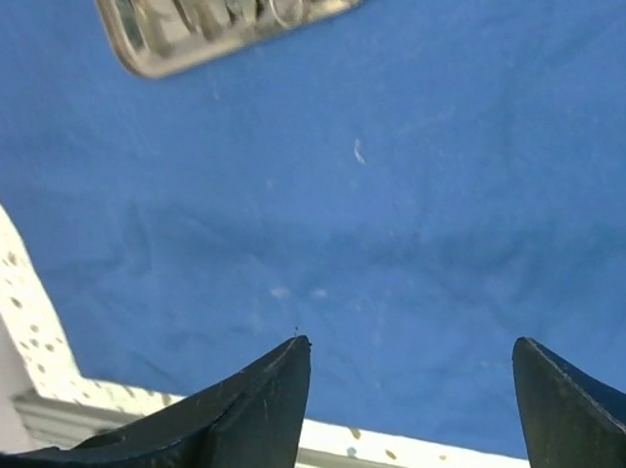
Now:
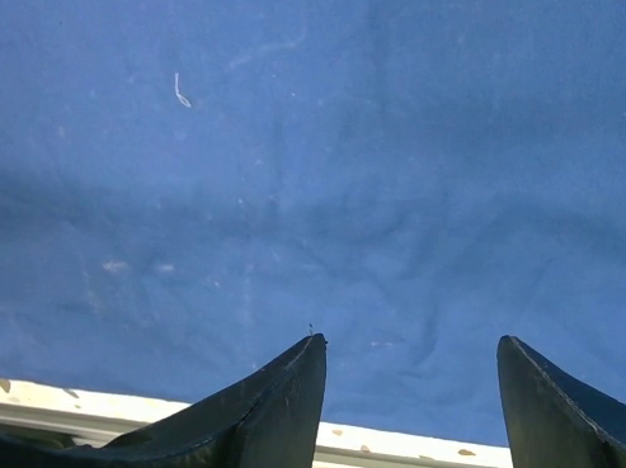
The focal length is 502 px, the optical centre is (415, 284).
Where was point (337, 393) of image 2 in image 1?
[446, 414]
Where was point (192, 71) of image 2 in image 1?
[369, 138]
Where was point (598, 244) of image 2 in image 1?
out of view
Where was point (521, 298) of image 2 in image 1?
[617, 318]
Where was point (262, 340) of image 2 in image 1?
[388, 359]
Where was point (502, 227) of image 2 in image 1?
[600, 253]
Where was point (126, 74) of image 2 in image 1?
[322, 141]
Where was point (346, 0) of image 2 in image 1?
[485, 85]
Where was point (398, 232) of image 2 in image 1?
[512, 259]
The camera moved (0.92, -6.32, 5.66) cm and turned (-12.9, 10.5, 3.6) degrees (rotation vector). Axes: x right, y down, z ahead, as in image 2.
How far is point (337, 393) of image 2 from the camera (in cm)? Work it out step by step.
Match in image 1: (446, 414)
Lens distortion: small
Without the rotation = (446, 414) rotated by (12.9, -10.5, -3.6) degrees = (358, 299)
Parallax in y = 299 - 393 = -94 px
Pixels from centre = 299 - 284 = 15 px
Depth = (focal length × move down - pixels from centre × move ahead) / parallax = (502 × (-6.32) - 15 × 5.66) / (-94) = (-3172.64 - 84.9) / (-94) = -3257.54 / (-94) = 34.7 cm
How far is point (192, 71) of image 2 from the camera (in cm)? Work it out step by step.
Match in image 1: (369, 138)
Lens distortion: small
Without the rotation = (369, 138) rotated by (12.9, -10.5, -3.6) degrees = (249, 2)
Parallax in y = 2 - 71 = -69 px
Pixels from centre = 2 - 284 = -282 px
Depth = (focal length × move down - pixels from centre × move ahead) / parallax = (502 × (-6.32) - (-282) × 5.66) / (-69) = (-3172.64 - (-1596.12)) / (-69) = -1576.52 / (-69) = 22.8 cm
